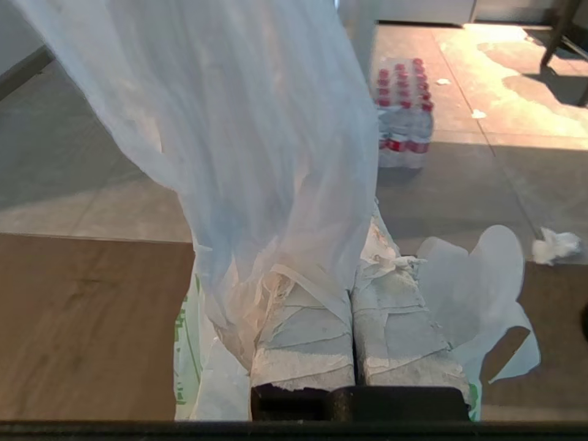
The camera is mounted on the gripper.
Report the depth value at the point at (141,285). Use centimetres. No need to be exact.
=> The point at (141,285) sits about 91 centimeters away.
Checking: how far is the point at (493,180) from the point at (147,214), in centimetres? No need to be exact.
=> About 103 centimeters.
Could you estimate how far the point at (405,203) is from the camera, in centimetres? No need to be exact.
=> 112 centimeters, roughly.
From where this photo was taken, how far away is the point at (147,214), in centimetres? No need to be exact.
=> Maybe 108 centimeters.
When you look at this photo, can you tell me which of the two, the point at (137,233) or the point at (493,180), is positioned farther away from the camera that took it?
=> The point at (493,180) is more distant.
